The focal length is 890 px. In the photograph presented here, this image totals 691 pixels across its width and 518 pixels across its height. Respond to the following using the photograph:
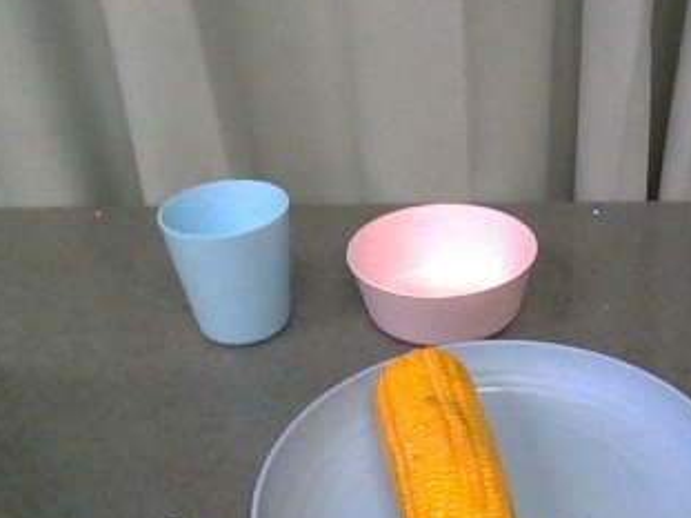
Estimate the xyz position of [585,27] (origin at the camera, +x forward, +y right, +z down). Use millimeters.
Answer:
(633, 172, -166)

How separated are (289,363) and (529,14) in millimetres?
315

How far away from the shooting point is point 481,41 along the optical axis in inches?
25.27

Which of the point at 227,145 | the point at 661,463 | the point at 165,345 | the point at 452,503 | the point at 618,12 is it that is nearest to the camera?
the point at 452,503

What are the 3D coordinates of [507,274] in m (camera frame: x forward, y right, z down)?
(0.561, 0.104, 0.010)

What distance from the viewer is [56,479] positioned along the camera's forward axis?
0.465m

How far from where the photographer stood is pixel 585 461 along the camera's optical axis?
0.420 m

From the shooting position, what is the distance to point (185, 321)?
1.927 feet

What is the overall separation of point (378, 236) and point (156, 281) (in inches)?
6.29

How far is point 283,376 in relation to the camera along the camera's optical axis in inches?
20.57

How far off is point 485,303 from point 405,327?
0.051 meters

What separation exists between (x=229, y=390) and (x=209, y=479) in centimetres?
7.5

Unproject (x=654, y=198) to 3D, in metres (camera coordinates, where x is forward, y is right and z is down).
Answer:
(0.696, 0.249, -0.050)

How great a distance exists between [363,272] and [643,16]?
264 mm

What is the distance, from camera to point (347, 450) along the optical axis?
0.435 meters

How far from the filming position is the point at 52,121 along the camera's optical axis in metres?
0.740

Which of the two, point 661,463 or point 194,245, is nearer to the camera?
point 661,463

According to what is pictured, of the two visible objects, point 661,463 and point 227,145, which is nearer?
point 661,463

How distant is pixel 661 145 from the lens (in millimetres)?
675

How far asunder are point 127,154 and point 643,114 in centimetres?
41.4

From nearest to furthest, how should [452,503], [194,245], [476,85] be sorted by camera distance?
[452,503] < [194,245] < [476,85]

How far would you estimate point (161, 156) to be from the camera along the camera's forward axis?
2.390 feet

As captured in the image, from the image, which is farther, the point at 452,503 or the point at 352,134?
the point at 352,134
